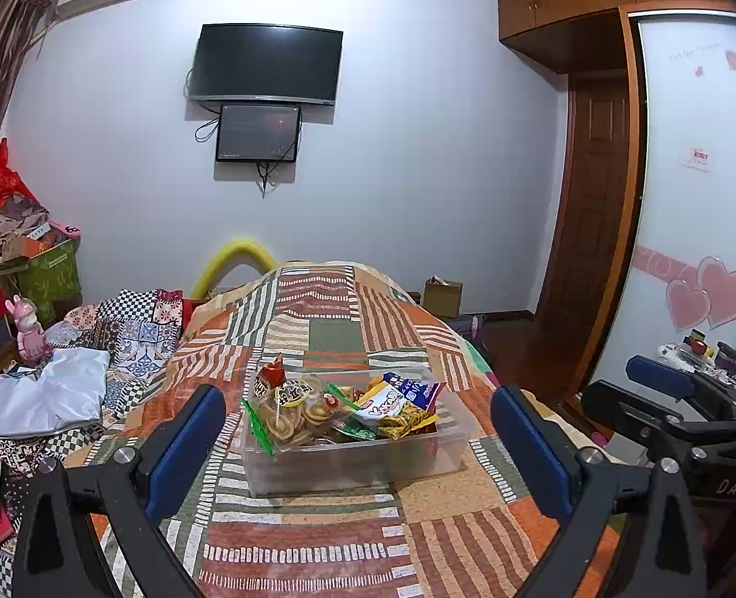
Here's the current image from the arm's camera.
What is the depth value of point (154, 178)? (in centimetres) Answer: Approx. 128 centimeters
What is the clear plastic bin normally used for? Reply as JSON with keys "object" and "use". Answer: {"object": "clear plastic bin", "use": "storing and holding items"}
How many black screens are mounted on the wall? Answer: Two screens
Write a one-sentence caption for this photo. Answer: A clear plastic bin of packaged snacks sits on a colourful bed between robot grippers.
